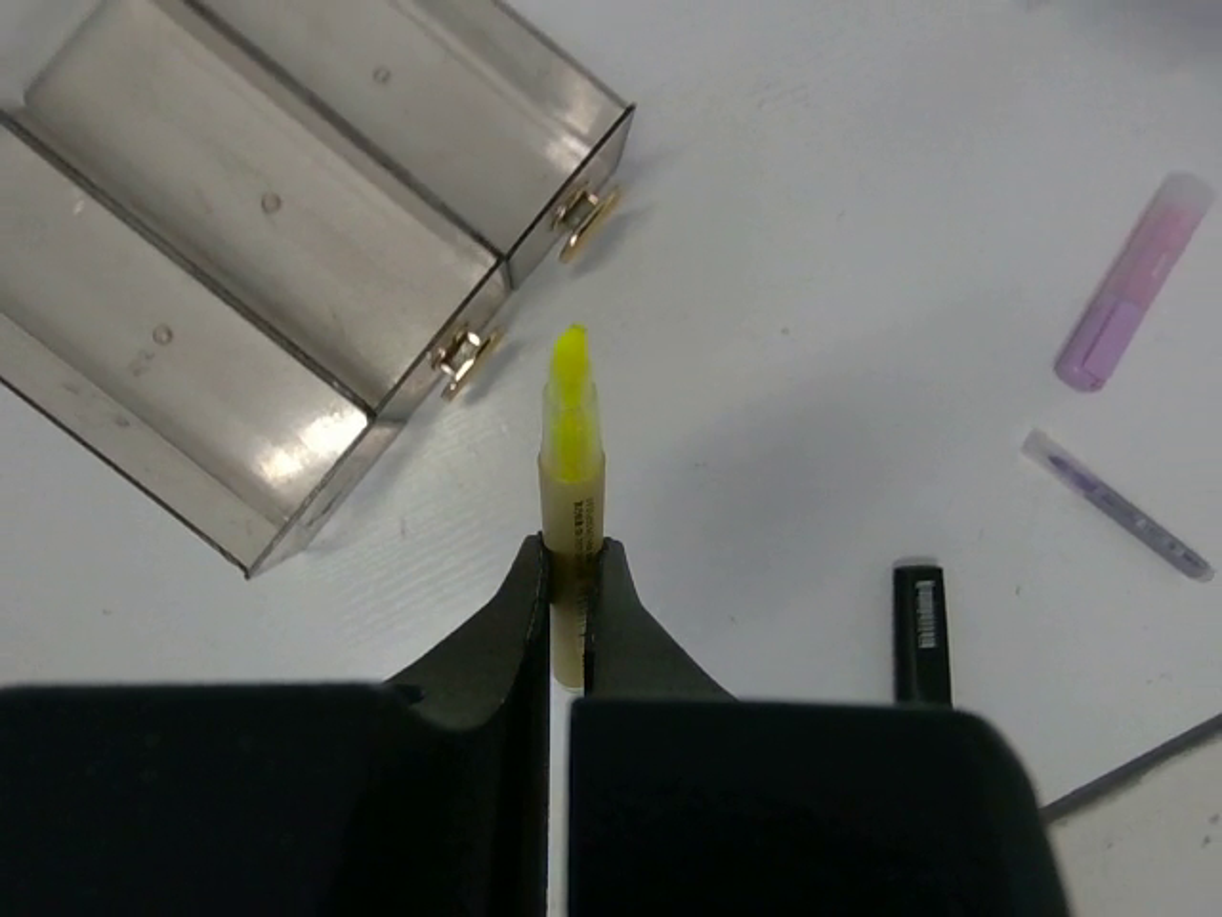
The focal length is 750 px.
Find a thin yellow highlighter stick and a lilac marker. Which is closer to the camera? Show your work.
Thin yellow highlighter stick: pixel (569, 453), depth: about 11.5 cm
Lilac marker: pixel (1114, 316), depth: about 36.6 cm
Compare the depths: 11.5 < 36.6
Closer: thin yellow highlighter stick
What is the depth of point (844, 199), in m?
0.364
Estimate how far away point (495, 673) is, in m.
0.083
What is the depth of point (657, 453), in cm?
36.2
